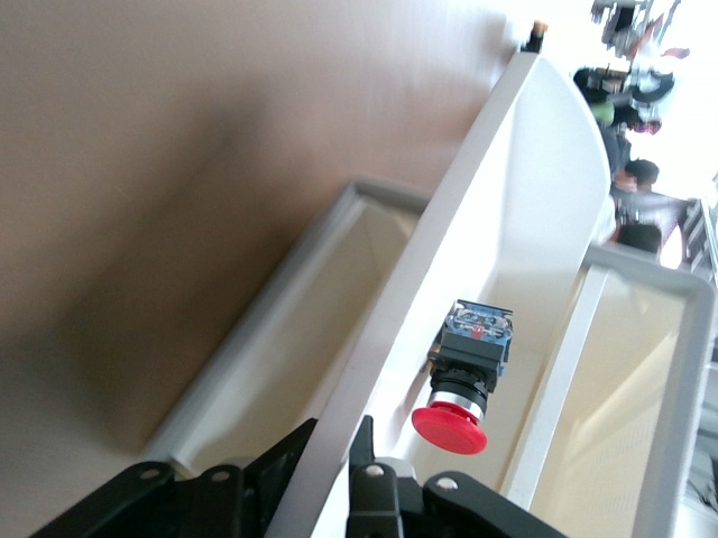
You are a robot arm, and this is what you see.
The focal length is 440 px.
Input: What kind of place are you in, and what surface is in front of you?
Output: You're at a plain brownish surface with pale bins on it, in a bright indoor space with people in the background.
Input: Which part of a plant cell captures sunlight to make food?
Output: The chloroplast
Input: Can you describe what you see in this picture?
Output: A sideways view shows a red mushroom-shaped push button with a black and blue body in a white bin, with other pale bins beside it, black gripper fingers at the edge and blurry people in the background.
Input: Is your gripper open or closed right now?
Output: Open
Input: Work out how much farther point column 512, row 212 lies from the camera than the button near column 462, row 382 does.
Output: 2.7 inches
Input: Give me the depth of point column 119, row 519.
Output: 3.7 inches
